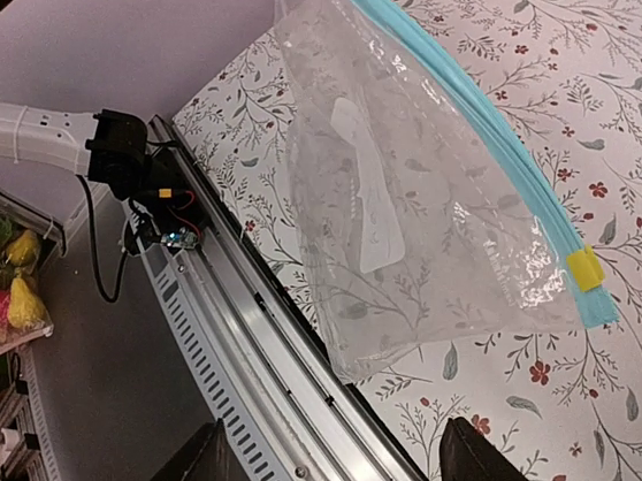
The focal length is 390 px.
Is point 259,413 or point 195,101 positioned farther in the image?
point 195,101

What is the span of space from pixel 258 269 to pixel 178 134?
1.028 feet

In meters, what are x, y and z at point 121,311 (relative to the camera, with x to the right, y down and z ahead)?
(-0.273, 0.097, 0.484)

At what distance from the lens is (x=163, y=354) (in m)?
0.423

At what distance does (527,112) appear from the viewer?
0.344 m

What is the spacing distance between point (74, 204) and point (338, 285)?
579 millimetres

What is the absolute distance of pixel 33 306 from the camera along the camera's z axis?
21.62 inches

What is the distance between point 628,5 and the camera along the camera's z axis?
0.330 m

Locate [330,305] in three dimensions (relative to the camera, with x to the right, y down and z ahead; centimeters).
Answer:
(0.9, 6.0, 35.8)

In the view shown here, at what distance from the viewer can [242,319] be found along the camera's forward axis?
1.300ft

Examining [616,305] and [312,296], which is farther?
[312,296]

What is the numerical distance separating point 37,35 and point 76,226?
0.351 metres

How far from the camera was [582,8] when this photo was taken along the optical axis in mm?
358

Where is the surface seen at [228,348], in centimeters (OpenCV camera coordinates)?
(-9.6, 11.1, 38.8)

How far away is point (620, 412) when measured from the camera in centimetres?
21.6

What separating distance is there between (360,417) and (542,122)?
0.325 metres

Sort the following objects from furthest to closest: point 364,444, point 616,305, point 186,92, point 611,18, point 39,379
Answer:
point 186,92, point 39,379, point 611,18, point 364,444, point 616,305

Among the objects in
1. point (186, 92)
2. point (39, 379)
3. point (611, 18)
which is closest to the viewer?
point (611, 18)

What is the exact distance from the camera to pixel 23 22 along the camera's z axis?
1.387 feet

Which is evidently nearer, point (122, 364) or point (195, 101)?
point (122, 364)

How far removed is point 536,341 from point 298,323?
215 millimetres

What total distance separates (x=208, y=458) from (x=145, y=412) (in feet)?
1.312

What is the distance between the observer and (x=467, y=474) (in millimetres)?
73
